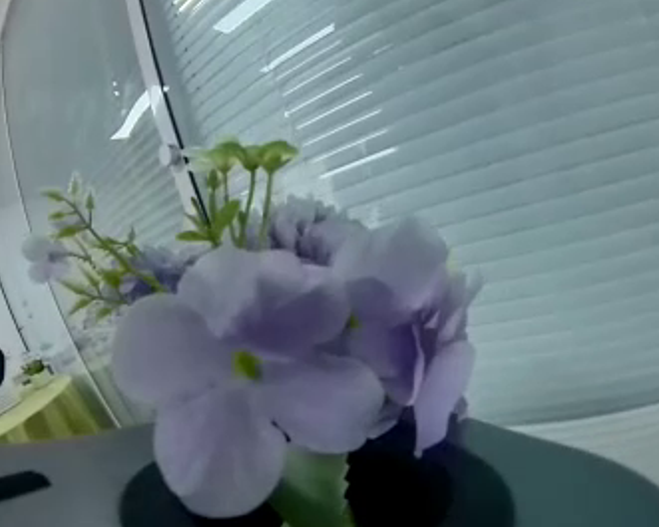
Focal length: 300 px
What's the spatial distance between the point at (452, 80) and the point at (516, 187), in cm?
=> 10.9
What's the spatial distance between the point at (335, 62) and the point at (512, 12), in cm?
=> 17.1
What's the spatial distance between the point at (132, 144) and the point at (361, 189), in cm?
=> 42.1
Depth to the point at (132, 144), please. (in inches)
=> 17.5
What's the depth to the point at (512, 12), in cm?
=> 18.3
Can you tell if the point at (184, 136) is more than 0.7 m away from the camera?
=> no
